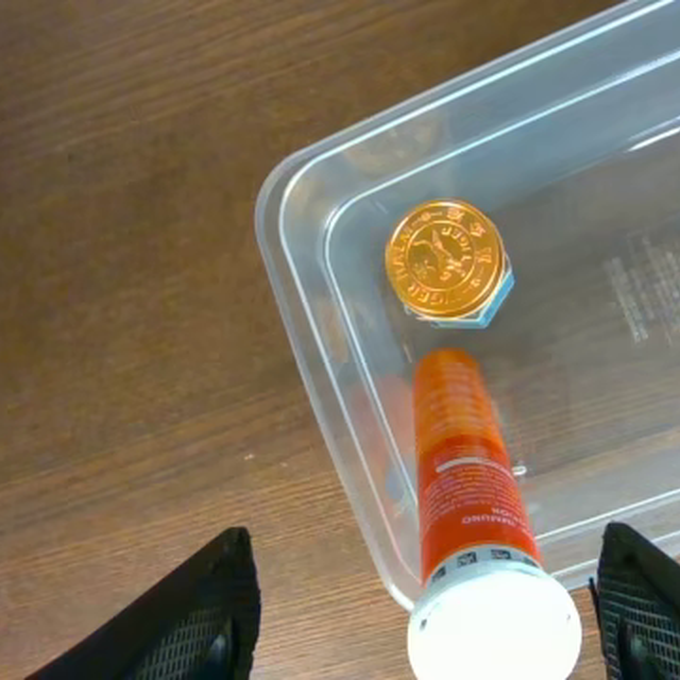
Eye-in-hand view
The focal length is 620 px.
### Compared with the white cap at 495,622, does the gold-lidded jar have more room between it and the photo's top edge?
No.

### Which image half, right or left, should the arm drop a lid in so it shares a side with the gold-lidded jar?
Right.

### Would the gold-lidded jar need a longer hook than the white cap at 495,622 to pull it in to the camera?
Yes.

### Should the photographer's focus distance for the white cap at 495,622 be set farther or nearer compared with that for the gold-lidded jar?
Nearer.

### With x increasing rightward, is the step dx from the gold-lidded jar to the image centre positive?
No.

